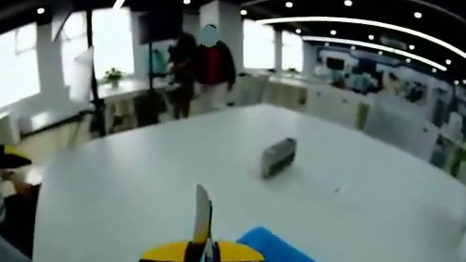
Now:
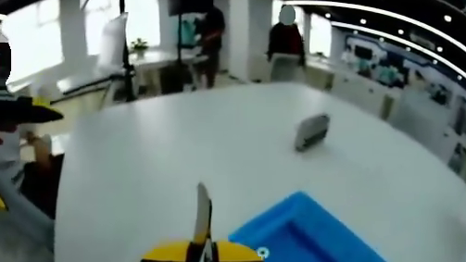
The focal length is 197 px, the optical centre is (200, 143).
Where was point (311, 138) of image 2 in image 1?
[277, 164]
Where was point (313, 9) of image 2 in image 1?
[284, 26]
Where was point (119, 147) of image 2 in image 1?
[91, 186]
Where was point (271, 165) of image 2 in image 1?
[237, 196]
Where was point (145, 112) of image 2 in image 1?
[117, 148]
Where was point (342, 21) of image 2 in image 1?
[313, 35]
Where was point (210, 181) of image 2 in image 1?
[176, 218]
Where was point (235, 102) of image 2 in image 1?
[204, 132]
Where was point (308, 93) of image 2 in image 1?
[279, 115]
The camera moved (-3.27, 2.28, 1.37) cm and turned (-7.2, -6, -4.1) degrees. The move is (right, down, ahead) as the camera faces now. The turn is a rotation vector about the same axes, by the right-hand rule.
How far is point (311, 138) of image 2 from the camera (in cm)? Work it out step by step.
In image 1: (277, 164)
Lens distortion: too large to triangulate
Estimated depth: about 40.3 cm
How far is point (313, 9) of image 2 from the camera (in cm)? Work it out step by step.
In image 1: (284, 26)
Lens distortion: too large to triangulate
Estimated depth: about 404.4 cm
